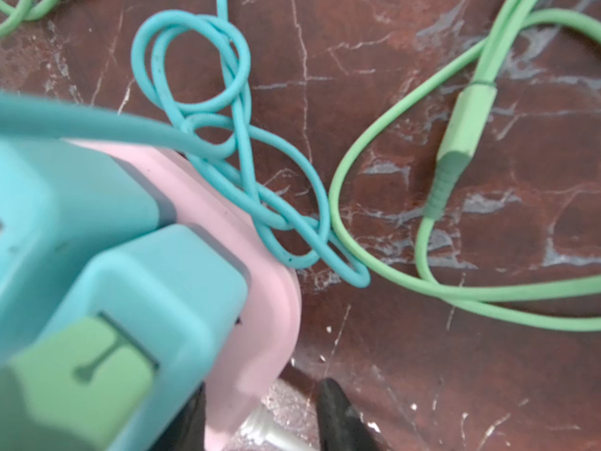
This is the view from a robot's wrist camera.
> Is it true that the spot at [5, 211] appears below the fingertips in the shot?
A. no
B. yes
A
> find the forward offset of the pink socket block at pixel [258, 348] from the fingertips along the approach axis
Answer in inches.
0.3 inches.
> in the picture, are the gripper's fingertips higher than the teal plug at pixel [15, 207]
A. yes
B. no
B
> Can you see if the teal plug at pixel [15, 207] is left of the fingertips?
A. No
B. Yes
B
